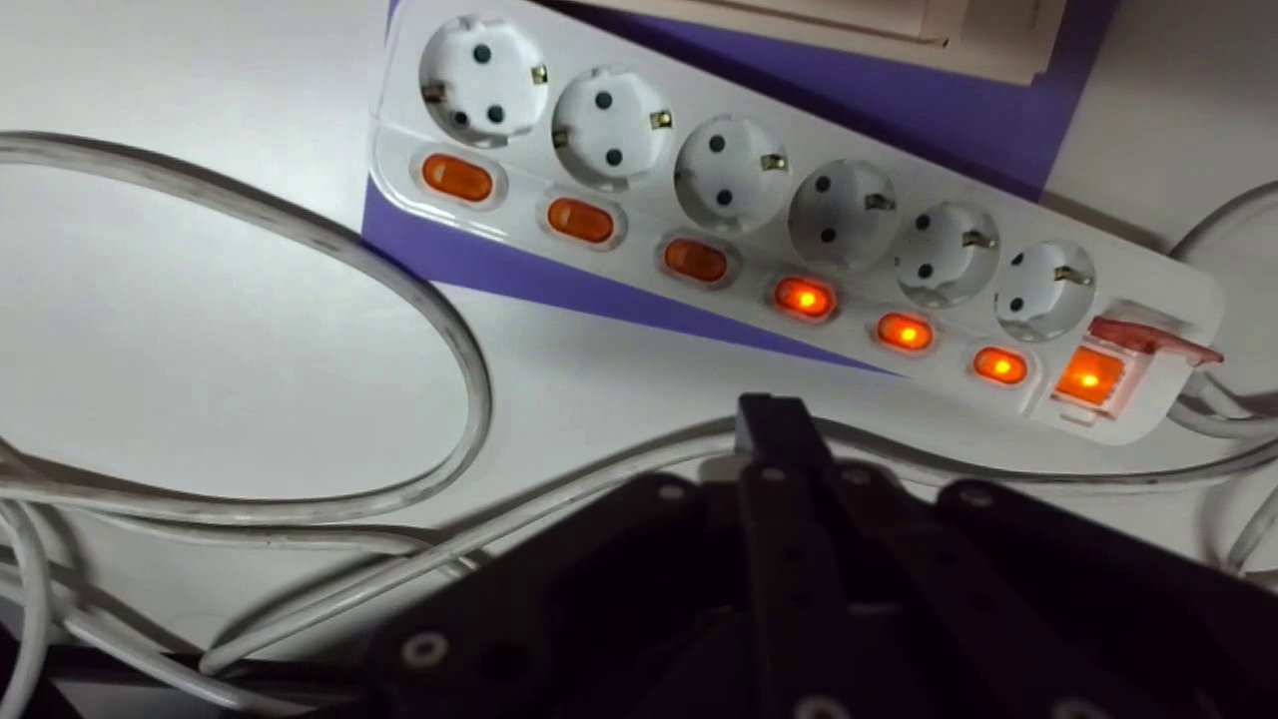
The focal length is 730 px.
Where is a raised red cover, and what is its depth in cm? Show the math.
Location: (1152, 339)
Edge pixels: (1092, 324), (1220, 361)
Apparent span = sqrt((1220 - 1092)^2 + (361 - 324)^2) = 133 px
Real span: about 5.0 cm
Depth = focal length * real span / apparent span = 730 * 5.0 / 133 = 27.4 cm
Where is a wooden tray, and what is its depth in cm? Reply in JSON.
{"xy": [983, 37], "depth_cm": 24.7}
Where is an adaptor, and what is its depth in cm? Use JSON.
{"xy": [774, 239], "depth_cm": 25.3}
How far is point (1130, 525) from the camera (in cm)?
36.5
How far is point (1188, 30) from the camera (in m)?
0.284
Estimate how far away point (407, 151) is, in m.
0.234
